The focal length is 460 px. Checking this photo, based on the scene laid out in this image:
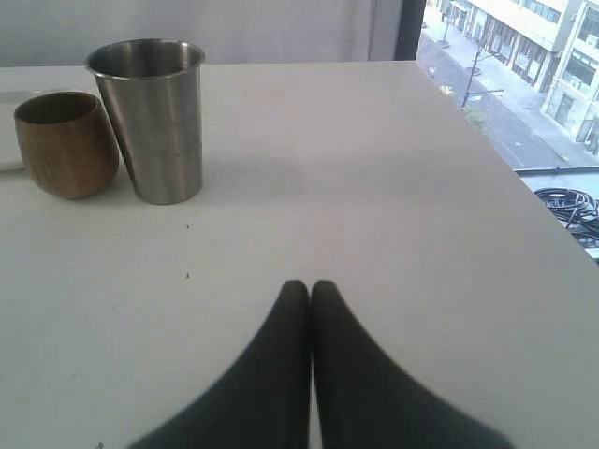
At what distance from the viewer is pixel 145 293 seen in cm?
33.1

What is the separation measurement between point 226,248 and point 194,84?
0.13m

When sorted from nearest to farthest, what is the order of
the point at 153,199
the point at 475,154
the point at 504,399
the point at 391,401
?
the point at 391,401, the point at 504,399, the point at 153,199, the point at 475,154

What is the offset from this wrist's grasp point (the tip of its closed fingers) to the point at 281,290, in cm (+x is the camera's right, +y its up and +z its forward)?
(-1.4, -2.8, 20.8)

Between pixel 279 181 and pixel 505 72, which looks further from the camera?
pixel 505 72

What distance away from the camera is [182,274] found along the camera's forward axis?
34.7cm

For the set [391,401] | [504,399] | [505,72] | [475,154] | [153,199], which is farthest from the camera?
[505,72]

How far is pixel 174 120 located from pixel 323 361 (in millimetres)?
307

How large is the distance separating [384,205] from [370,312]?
13.6cm

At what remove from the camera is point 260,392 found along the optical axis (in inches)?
2.68

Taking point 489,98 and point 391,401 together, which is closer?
point 391,401

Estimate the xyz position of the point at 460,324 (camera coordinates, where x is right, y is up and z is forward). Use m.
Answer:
(0.112, -0.083, 0.321)

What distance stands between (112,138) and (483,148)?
40.3 cm

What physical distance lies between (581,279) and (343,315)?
34.3 centimetres

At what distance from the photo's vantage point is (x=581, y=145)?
1.91 meters

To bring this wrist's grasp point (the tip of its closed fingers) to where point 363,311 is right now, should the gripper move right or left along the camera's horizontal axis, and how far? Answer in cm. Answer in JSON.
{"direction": "right", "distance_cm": 4.4}

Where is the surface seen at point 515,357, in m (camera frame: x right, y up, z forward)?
(0.140, -0.099, 0.301)

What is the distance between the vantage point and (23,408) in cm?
25.6

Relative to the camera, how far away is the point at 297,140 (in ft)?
1.75

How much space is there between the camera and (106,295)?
327 mm

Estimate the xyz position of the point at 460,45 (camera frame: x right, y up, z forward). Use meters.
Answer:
(0.772, 0.755, 2.211)

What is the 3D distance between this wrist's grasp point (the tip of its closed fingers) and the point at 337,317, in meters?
0.03

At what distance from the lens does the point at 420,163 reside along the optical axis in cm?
50.5

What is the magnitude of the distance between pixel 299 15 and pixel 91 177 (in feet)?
1.58

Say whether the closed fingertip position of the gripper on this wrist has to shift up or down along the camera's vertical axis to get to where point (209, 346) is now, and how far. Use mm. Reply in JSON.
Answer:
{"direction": "down", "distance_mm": 57}

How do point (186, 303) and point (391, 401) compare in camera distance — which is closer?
point (391, 401)

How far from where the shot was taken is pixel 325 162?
19.55 inches
